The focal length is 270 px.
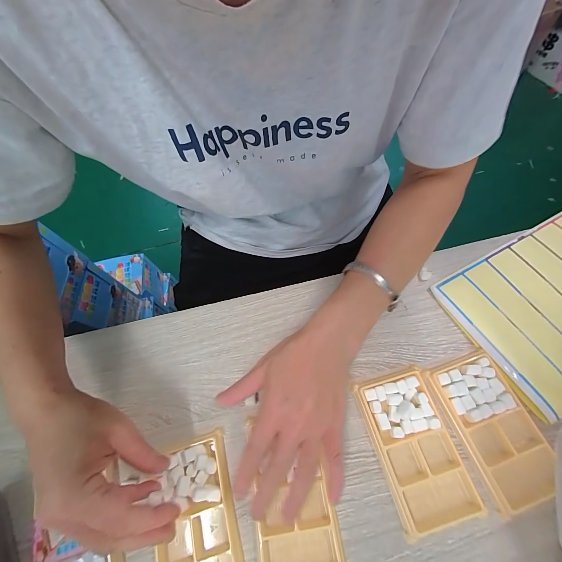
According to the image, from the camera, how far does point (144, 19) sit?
14.8 cm

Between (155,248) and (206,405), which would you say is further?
(155,248)

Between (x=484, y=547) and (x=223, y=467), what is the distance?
0.827 ft

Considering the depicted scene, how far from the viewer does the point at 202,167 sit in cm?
21.3

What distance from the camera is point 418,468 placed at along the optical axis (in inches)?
10.26

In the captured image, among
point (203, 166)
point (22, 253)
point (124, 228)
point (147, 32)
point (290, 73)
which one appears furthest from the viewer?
point (124, 228)

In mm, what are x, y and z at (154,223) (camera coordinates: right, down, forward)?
(-575, -259, 1206)

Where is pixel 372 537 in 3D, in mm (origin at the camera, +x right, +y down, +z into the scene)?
(84, 235, 244)

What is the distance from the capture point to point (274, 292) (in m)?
0.348

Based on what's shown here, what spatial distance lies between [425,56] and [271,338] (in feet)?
0.949

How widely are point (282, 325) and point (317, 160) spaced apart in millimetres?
190

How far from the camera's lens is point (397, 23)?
0.168 metres

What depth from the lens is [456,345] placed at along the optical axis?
310mm

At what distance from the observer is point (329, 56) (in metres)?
0.176

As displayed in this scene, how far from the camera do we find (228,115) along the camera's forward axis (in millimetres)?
196

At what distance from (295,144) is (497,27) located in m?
0.147

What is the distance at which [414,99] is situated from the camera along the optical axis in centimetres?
21.7

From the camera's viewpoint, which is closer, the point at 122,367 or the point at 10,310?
the point at 10,310

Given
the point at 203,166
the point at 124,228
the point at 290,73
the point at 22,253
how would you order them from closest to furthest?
the point at 290,73 → the point at 203,166 → the point at 22,253 → the point at 124,228

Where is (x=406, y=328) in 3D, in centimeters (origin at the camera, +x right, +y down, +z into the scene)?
(15.2, 5.7, 32.1)

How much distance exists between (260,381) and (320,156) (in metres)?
0.210

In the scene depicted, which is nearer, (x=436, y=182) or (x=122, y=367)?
(x=436, y=182)

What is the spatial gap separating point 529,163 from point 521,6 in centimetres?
173.9
